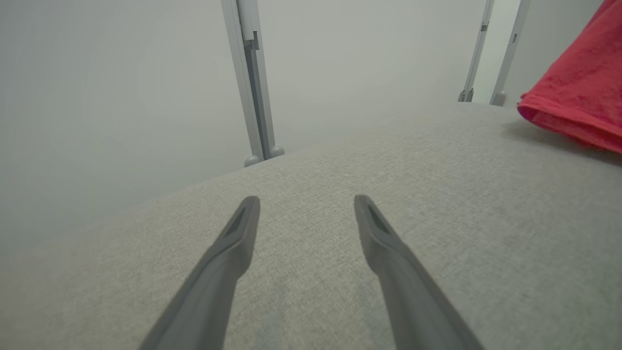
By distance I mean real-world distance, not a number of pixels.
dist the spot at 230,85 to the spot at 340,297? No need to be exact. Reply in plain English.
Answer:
Best guess: 502 millimeters.
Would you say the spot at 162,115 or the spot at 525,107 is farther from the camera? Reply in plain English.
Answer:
The spot at 162,115 is the more distant one.
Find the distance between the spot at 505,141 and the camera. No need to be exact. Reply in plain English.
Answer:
Depth: 313 millimeters.
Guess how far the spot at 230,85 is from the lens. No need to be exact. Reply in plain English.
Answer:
Depth: 507 millimeters.
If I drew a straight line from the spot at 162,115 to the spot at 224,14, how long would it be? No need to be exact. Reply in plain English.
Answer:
The distance is about 229 millimeters.
